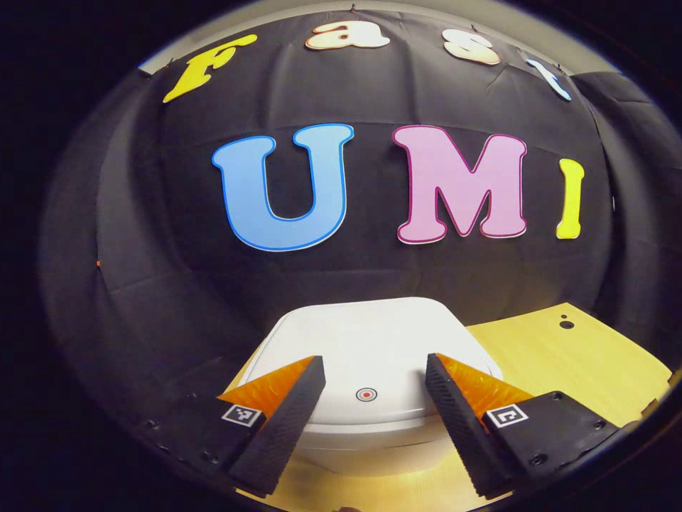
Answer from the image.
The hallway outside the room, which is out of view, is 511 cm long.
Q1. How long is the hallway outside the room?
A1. 511 cm

Q2. Please report the distance between the lens and pixel <417, 366>.
A2. 0.157 meters.

Q3. What depth does the camera see the lid at <370, 348> at?
A3. 0.194 meters from the camera.

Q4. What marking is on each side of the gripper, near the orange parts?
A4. Each side has a small square black-and-white marker.

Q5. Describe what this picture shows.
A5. A fisheye view shows two black and orange gripper fingers in front of a white container with a lid on a wooden table, with colourful letters spelling "Fast UMI" on a black cloth behind it.

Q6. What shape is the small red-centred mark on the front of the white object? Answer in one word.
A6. Round

